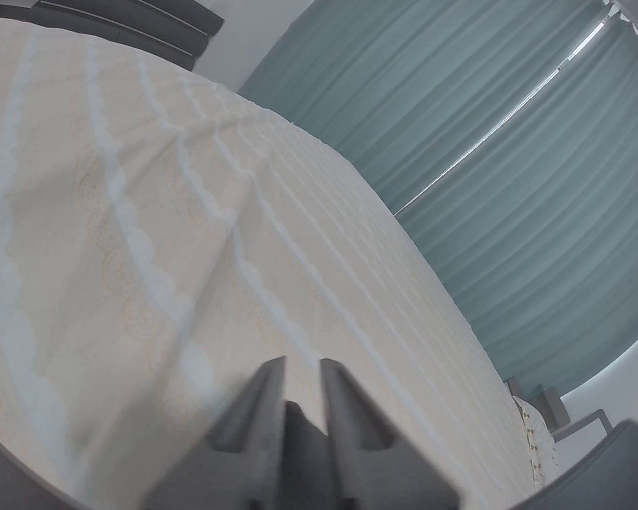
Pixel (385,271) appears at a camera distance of 0.427 meters.
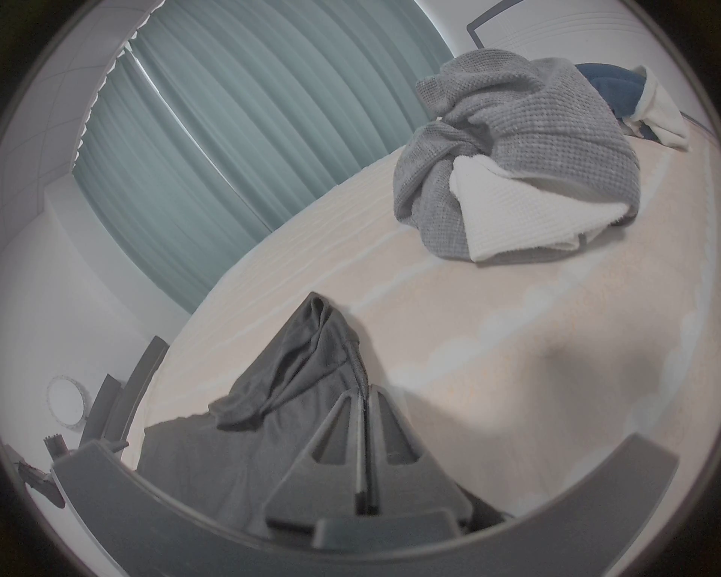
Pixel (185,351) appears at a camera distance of 0.426 meters.
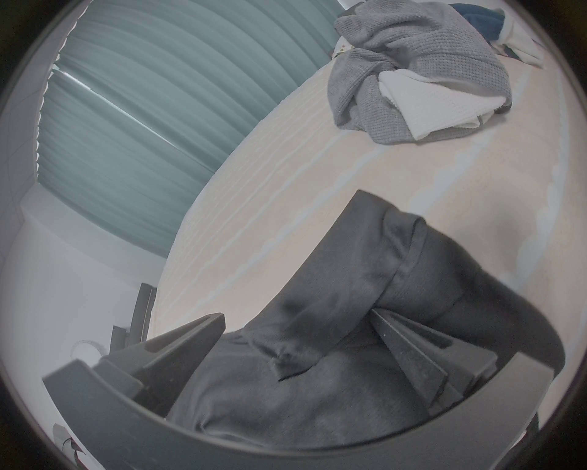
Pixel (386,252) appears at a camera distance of 0.091 meters.
